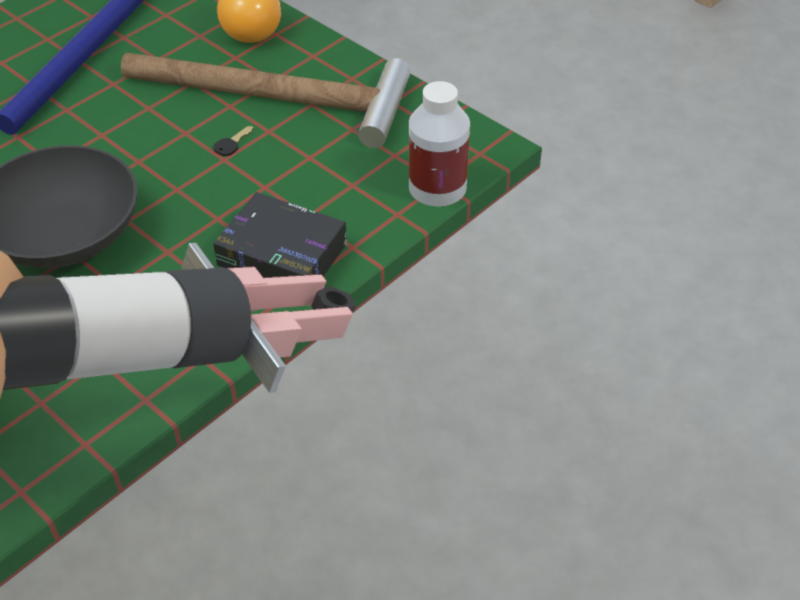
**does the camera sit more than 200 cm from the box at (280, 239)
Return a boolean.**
False

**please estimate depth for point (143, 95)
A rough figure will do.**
Approx. 115 cm.

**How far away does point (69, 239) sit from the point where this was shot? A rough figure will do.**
Approx. 100 cm.

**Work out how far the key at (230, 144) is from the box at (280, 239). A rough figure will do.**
Approx. 17 cm.

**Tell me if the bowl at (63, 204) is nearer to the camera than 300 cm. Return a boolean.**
True

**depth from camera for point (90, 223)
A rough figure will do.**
Approx. 102 cm.

